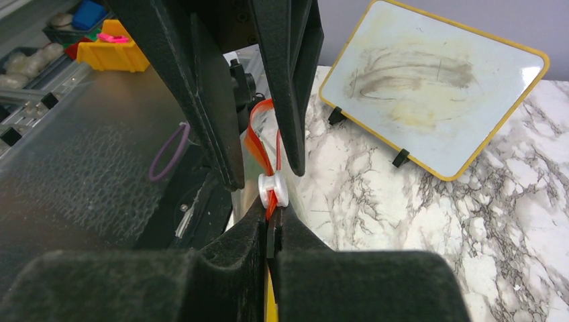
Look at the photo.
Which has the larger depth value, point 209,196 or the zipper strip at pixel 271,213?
Point 209,196.
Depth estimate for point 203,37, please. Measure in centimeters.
Close to 12.9 cm.
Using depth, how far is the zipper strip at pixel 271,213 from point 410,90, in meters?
It comes to 0.442 m.
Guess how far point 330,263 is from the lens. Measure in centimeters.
Roughly 3.3 cm.
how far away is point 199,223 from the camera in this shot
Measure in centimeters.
Point 199,223 sits about 45.4 cm away.
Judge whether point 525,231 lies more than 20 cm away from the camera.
Yes.
